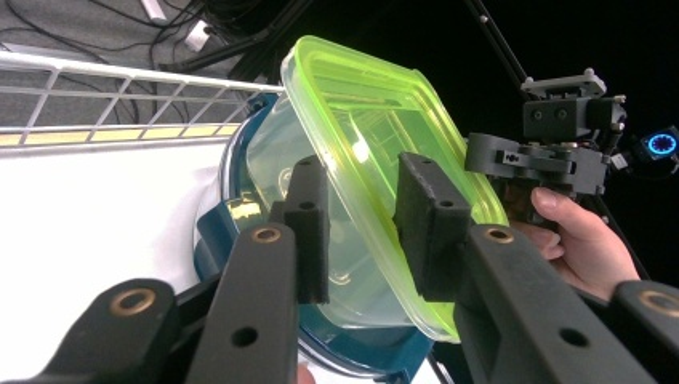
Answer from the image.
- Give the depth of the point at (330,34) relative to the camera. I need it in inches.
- 48.1 inches
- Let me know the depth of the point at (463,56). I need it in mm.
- 1057 millimetres
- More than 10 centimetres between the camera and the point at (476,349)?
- no
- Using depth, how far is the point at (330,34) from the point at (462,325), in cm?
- 128.7 centimetres
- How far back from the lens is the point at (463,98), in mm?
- 1080 millimetres
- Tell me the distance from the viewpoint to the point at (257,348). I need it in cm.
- 5.0 centimetres
